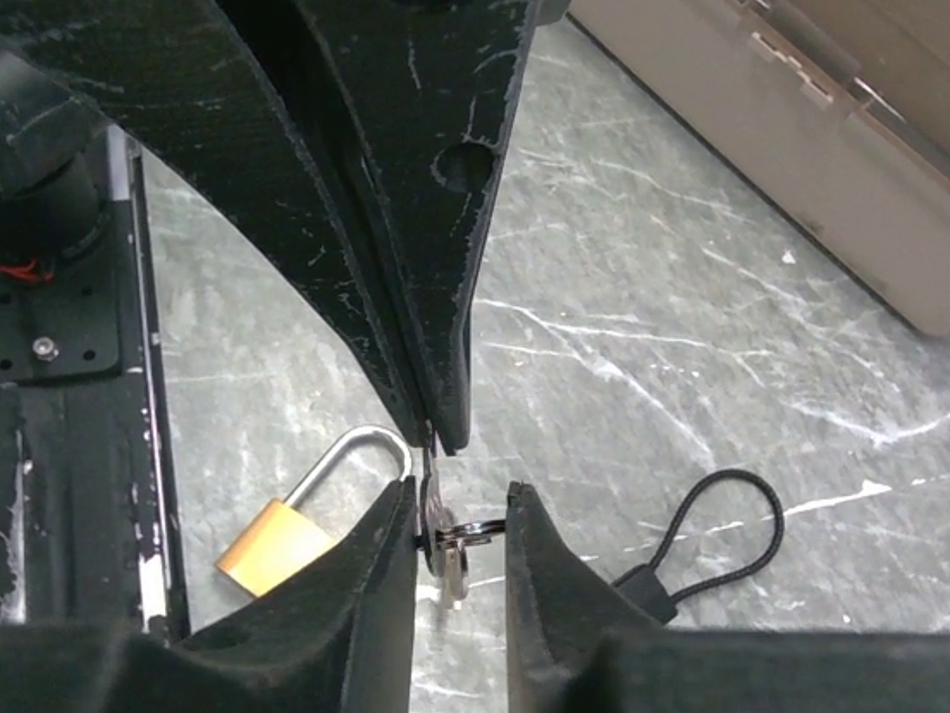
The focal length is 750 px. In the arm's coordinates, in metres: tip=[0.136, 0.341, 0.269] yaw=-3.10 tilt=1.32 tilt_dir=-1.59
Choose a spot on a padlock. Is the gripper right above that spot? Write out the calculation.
Padlock: pixel (277, 546)
Where the gripper would land: (378, 660)
Gap right in the image ≈ -0.055 m
Gap up in the image ≈ 0.051 m
Image right, in the arm's axes = (cos(yaw), sin(yaw)) = (cos(-3.10), sin(-3.10)) = (-0.999, -0.042)
Image up, in the arm's axes = (-sin(yaw), cos(yaw)) = (0.042, -0.999)
Move = gap right · image right + gap up · image up = -0.055 · (-0.999, -0.042) + 0.051 · (0.042, -0.999) = (0.057, -0.049) m
Target = tip + move = (0.136, 0.341) + (0.057, -0.049) = (0.193, 0.292) m
Length of the move = √(0.057² + (-0.049)²) = 0.075 m
Lined up (within 0.02 m)? 0.075 ≥ 0.02, so no
